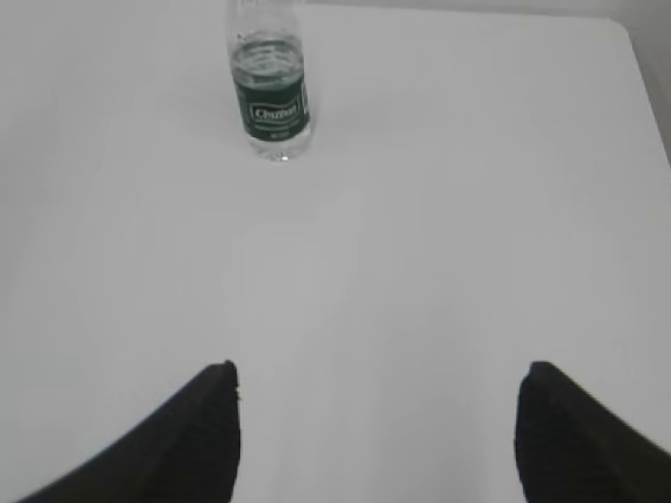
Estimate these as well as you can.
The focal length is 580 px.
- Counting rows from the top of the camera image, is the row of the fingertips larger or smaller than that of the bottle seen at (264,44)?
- Larger.
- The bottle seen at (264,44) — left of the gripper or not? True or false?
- True.
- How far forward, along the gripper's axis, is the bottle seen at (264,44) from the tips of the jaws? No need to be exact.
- 15 inches.
